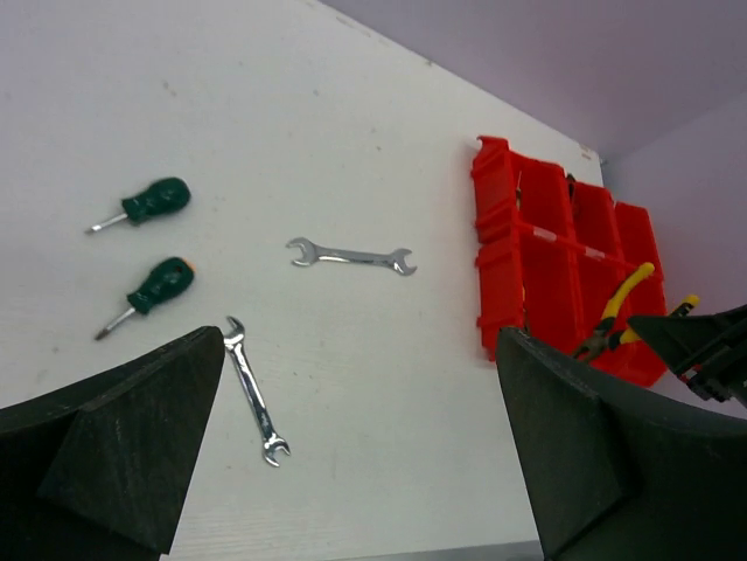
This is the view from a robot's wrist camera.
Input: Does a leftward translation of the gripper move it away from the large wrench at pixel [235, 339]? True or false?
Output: false
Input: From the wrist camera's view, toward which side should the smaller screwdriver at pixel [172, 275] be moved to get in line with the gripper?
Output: right
